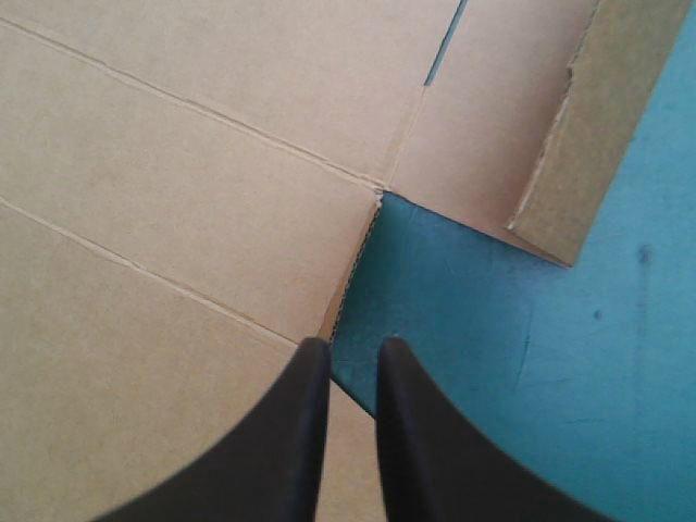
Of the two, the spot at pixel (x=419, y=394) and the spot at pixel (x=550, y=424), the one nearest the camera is the spot at pixel (x=419, y=394).
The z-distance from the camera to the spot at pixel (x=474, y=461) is 2.9 inches.
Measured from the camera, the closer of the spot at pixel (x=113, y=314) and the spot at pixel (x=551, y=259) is the spot at pixel (x=551, y=259).
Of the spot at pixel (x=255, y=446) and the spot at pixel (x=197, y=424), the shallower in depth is the spot at pixel (x=255, y=446).
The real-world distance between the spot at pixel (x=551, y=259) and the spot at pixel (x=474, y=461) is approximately 8.6 inches.
